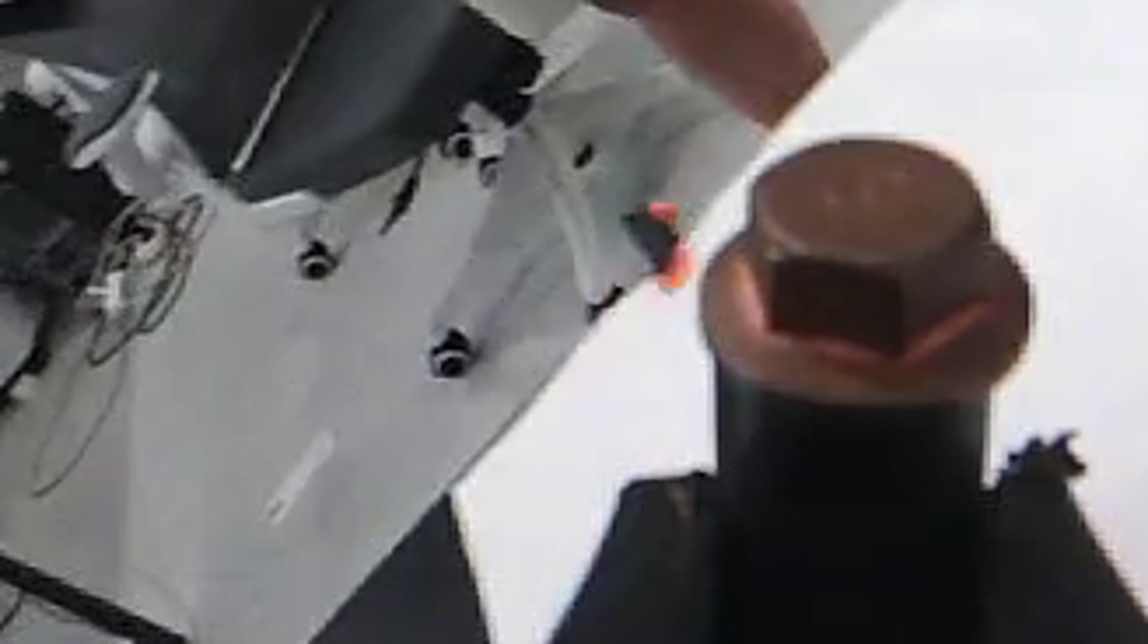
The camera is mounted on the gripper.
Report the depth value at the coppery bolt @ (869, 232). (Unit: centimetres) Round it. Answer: I'd estimate 10 cm.
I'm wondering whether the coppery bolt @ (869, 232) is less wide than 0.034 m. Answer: Yes
